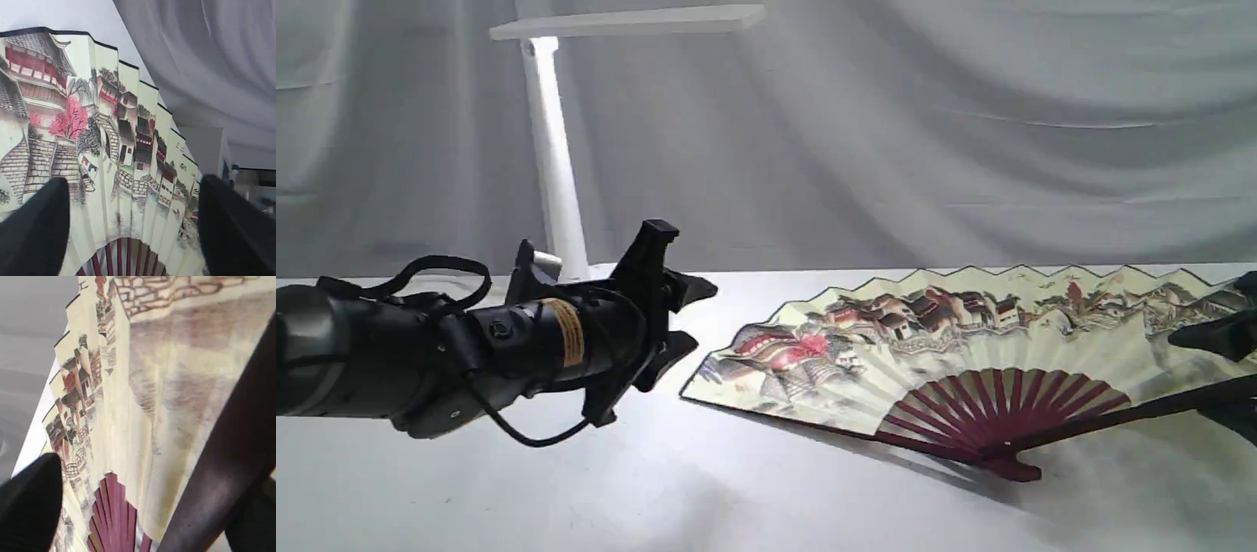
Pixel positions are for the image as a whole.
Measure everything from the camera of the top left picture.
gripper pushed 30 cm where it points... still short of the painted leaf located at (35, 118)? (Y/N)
N
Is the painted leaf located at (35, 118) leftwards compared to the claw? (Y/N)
Y
